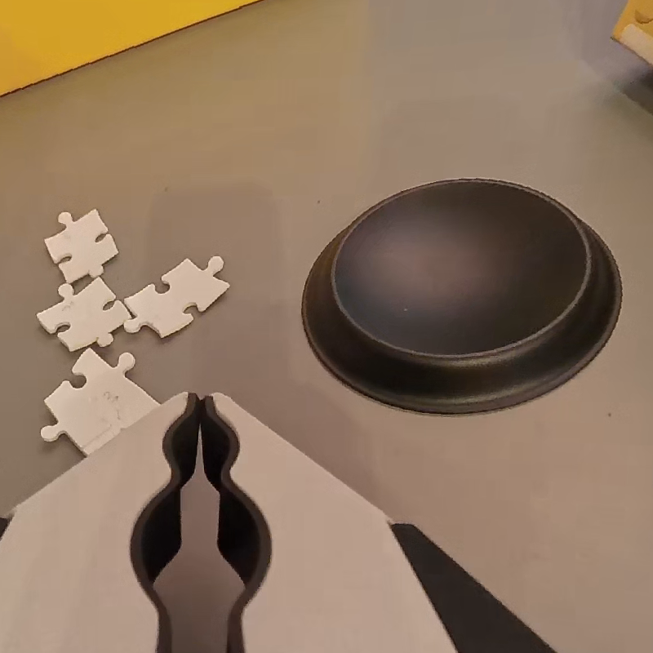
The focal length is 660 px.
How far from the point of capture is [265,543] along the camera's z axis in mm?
88

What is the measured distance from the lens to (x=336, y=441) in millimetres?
191

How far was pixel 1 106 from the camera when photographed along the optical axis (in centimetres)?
33.8

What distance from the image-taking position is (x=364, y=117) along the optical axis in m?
0.289

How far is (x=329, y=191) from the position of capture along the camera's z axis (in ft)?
0.861

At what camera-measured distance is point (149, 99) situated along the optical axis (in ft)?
1.054

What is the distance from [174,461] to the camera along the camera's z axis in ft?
0.361
